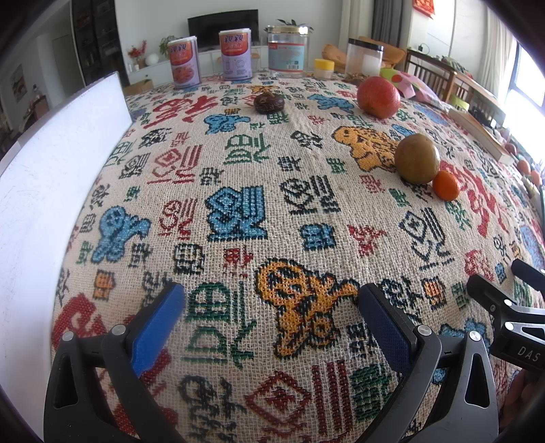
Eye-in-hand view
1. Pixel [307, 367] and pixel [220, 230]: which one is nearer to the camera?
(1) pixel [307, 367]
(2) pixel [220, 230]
1
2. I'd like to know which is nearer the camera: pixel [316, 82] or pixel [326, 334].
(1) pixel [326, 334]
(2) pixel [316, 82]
1
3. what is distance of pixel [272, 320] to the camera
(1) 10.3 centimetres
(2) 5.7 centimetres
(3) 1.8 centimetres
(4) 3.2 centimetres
1
